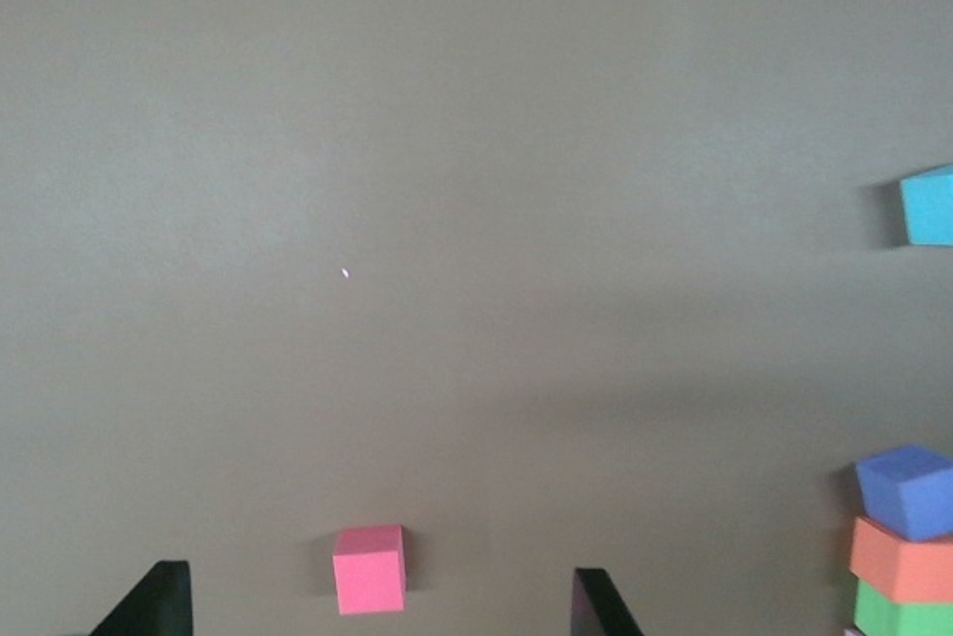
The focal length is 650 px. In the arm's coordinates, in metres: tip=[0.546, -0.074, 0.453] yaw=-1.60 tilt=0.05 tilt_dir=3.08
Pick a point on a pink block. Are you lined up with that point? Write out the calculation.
Pink block: pixel (368, 556)
Spot straight below the gripper: (413, 353)
Offset right in the image ≈ -0.044 m
Offset up in the image ≈ -0.179 m
Image right, in the arm's axes = (cos(yaw), sin(yaw)) = (cos(-1.60), sin(-1.60)) = (-0.029, -1.000)
Image up, in the arm's axes = (-sin(yaw), cos(yaw)) = (1.000, -0.029)
Move = offset right × image right + offset up × image up = -0.044 × (-0.029, -1.000) + (-0.179) × (1.000, -0.029) = (-0.178, 0.049) m
Target = tip + move = (0.546, -0.074) + (-0.178, 0.049) = (0.368, -0.025) m
Length of the move = √((-0.178)² + 0.049²) = 0.185 m
Lined up (within 0.02 m)? 0.185 ≥ 0.02, so no
